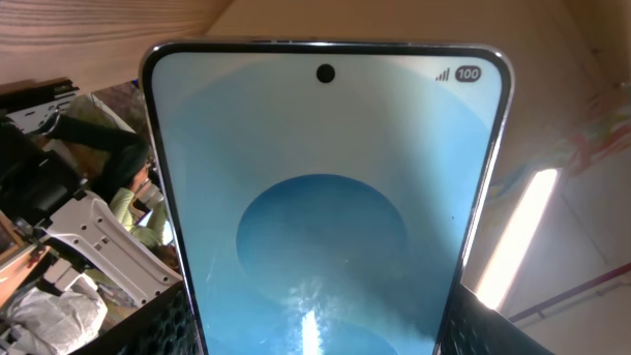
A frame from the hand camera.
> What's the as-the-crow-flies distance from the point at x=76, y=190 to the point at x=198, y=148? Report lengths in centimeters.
44.3 centimetres
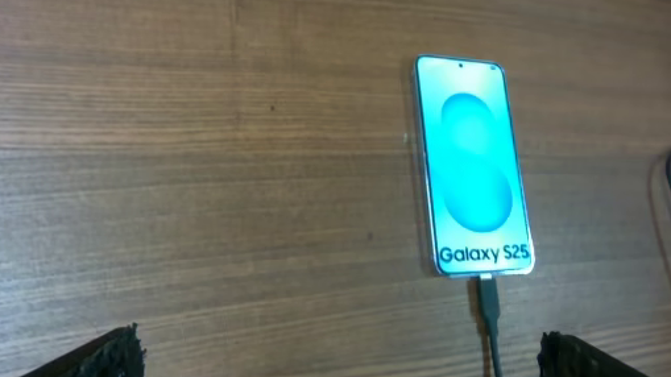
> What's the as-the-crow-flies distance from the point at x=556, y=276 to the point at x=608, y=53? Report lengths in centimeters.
20.5 centimetres
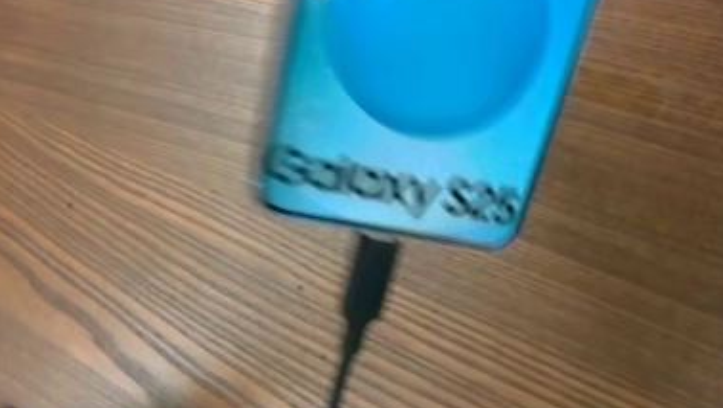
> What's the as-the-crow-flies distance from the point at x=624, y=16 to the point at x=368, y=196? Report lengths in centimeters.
22.6 centimetres
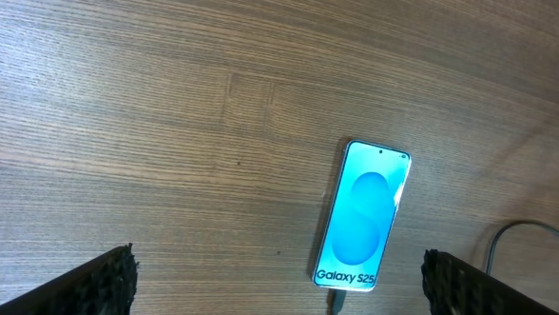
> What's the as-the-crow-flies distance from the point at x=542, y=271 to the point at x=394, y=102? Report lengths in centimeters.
31.8 centimetres
